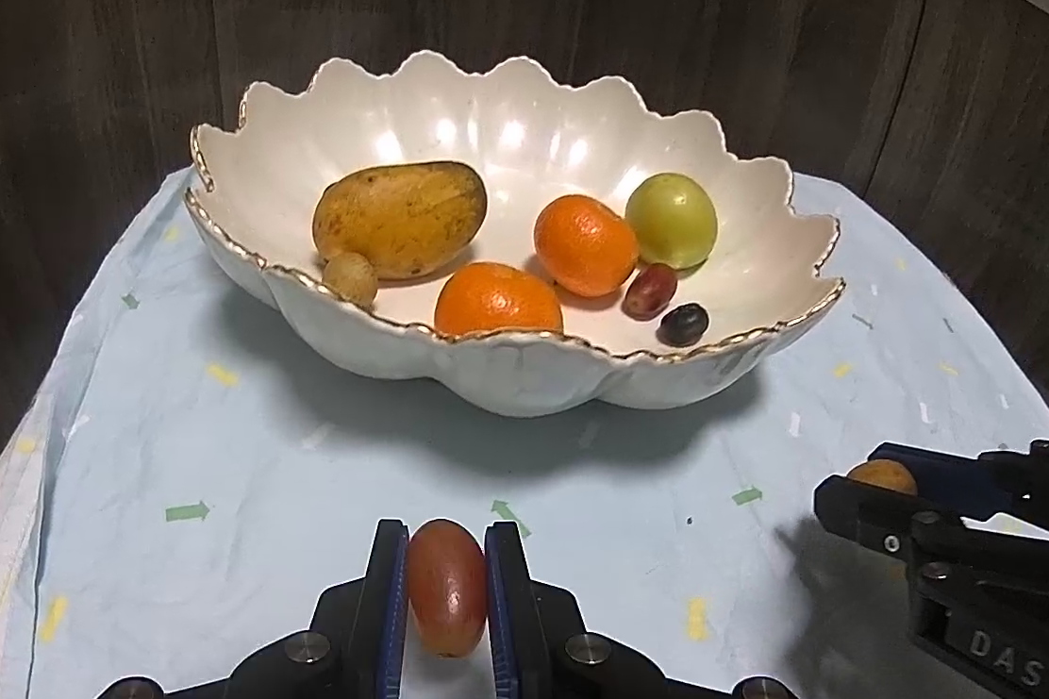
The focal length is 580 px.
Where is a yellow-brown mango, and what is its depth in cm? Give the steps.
Location: (402, 220)
Edge pixels: (311, 230), (486, 215)
Apparent size = √((486 - 311)² + (230 - 215)²) = 176 px
True size ≈ 7.4 cm
Depth = focal length × true size / apparent size = 580 × 7.4 / 176 = 24.4 cm
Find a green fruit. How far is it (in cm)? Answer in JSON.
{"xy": [673, 220], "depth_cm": 24.8}
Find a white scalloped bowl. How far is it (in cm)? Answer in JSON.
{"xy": [548, 383], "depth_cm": 14.9}
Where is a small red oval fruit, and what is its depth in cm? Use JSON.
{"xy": [446, 588], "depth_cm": 10.8}
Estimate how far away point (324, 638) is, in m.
0.077
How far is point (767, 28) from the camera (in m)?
0.414
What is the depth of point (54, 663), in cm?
12.5
